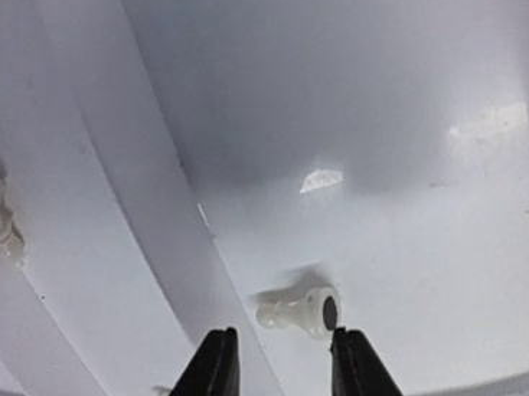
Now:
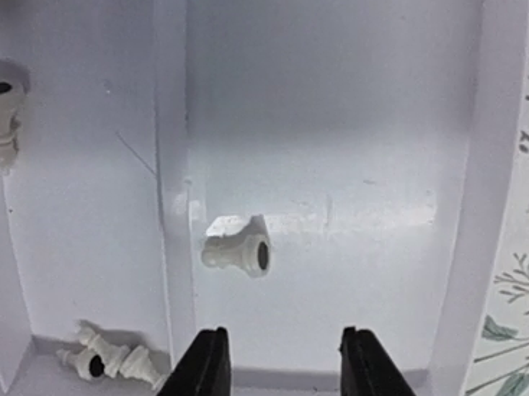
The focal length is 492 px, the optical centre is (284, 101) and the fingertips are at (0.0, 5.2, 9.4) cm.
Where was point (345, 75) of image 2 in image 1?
[366, 54]
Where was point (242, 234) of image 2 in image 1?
[300, 287]
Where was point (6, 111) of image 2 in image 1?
out of view
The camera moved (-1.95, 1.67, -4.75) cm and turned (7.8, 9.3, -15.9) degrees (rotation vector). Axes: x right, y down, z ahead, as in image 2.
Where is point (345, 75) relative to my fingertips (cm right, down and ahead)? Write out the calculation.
Same point in image 1: (366, 54)
Lens distortion: small
Corrected for the turn = (366, 54) rotated by (-7.8, -9.3, 15.9) degrees = (287, 134)
Shift in y = 134 - 75 = 59 px
Pixels from centre = 134 - 101 = 33 px
Depth = (focal length × move down - pixels from centre × move ahead) / shift = (492 × 1.67 - 33 × (-4.75)) / 59 = (821.64 - (-156.75)) / 59 = 978.39 / 59 = 16.6 cm
Right of the camera = (x - centre x) × depth / focal length = (345 - 284) × 16.6 / 492 = 2.1 cm
Down from the camera = (y - centre y) × depth / focal length = (75 - 101) × 16.6 / 492 = -0.9 cm
Offset = (right, down, depth) - fingertips = (2.1, -0.9, 16.6) - (0.0, 5.2, 9.4) = (2.1, -6.1, 7.2) cm
If I closed now, would that point be between the fingertips? no
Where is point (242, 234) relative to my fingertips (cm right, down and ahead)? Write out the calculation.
Same point in image 1: (300, 287)
Lens distortion: small
Corrected for the turn = (300, 287) rotated by (-7.8, -9.3, 15.9) degrees = (153, 357)
Shift in y = 357 - 234 = 123 px
Pixels from centre = 357 - 101 = 256 px
Depth = (focal length × move down - pixels from centre × move ahead) / shift = (492 × 1.67 - 256 × (-4.75)) / 123 = (821.64 - (-1216)) / 123 = 2037.64 / 123 = 16.6 cm
Right of the camera = (x - centre x) × depth / focal length = (242 - 284) × 16.6 / 492 = -1.4 cm
Down from the camera = (y - centre y) × depth / focal length = (234 - 101) × 16.6 / 492 = 4.5 cm
Offset = (right, down, depth) - fingertips = (-1.4, 4.5, 16.6) - (0.0, 5.2, 9.4) = (-1.4, -0.7, 7.2) cm
If I closed now, would that point be between the fingertips? no
